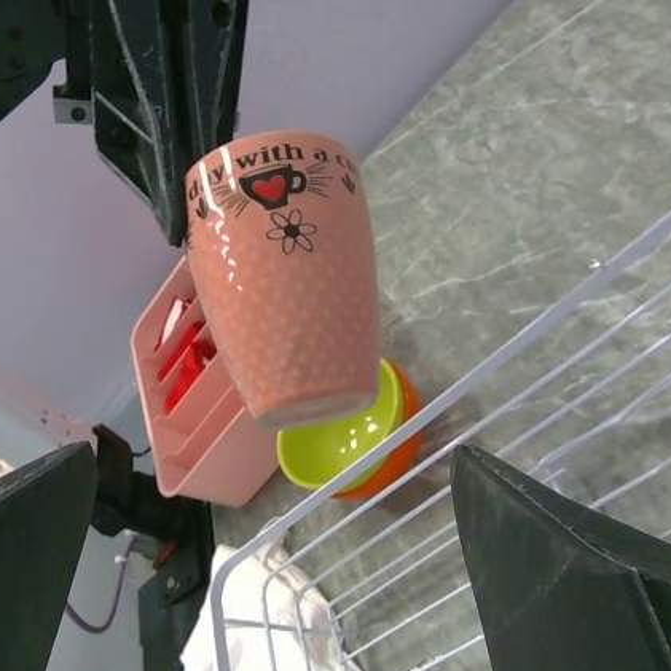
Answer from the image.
[request] Does the small pink mug at pixel <282, 254> measure less than 29 mm from side to side? Reply YES or NO.
[reply] NO.
[request] Give the true size of the small pink mug at pixel <282, 254> along its longest axis.
[reply] 95 mm.
[request] Ranking the small pink mug at pixel <282, 254> and the lime-green bowl at pixel <314, 453> by distance from the camera, which comes out farther?
[reply] The lime-green bowl.
